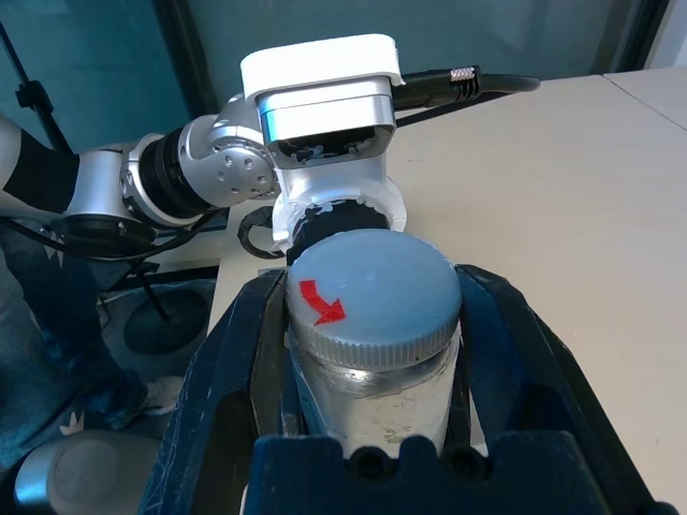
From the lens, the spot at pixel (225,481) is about 7 cm away.
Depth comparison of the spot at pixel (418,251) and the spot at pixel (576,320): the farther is the spot at pixel (576,320).
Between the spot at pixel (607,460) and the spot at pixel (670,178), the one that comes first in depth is the spot at pixel (607,460).
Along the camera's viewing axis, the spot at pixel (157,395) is 107 cm out.
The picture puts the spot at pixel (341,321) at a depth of 11 cm.
